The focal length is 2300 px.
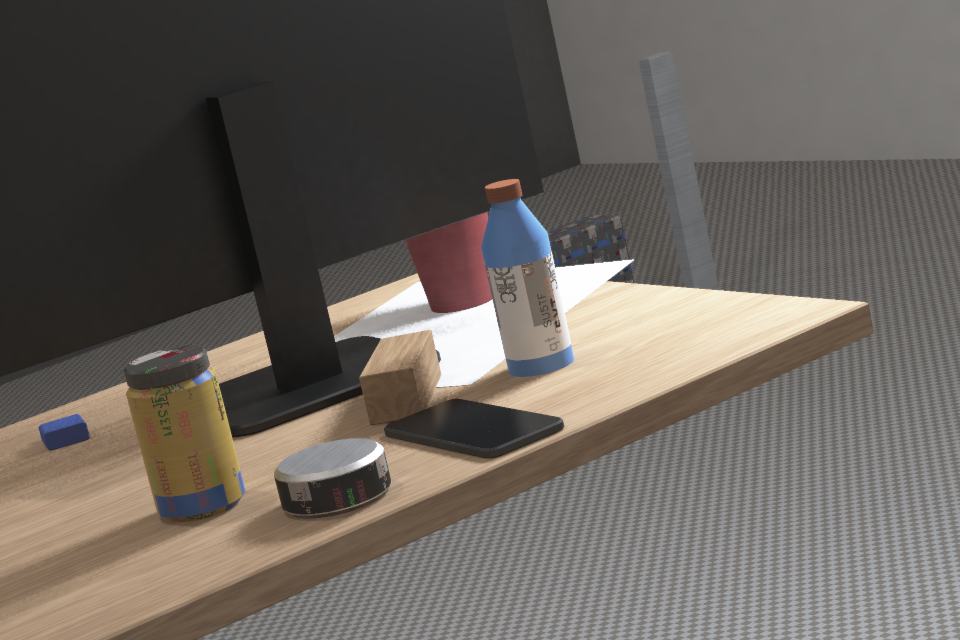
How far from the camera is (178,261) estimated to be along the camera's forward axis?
2.008 meters

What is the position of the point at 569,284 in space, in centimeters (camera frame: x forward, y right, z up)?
(226.3, 8.8, 3.5)

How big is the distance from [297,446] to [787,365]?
1.356 ft

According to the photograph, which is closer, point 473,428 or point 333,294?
point 473,428

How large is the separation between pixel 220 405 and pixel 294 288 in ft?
0.947

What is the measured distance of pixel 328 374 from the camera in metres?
2.066

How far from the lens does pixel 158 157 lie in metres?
1.989

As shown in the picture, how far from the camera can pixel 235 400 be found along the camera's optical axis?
6.762 feet

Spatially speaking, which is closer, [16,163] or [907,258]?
[16,163]

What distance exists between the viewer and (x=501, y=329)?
1971mm

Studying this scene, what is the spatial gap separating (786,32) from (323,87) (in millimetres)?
3985

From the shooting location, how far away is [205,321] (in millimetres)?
5676

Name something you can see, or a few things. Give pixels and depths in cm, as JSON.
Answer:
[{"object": "cup", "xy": [452, 265], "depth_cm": 223.6}, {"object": "bottle", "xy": [524, 285], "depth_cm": 194.4}]

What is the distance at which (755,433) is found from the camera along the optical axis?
386.5cm

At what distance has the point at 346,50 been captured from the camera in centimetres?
207.6

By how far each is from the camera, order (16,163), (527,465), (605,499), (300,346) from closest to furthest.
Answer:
(527,465) → (16,163) → (300,346) → (605,499)

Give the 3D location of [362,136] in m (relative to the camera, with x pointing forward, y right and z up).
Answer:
(2.093, -0.107, 0.167)

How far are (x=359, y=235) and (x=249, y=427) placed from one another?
23.0 cm
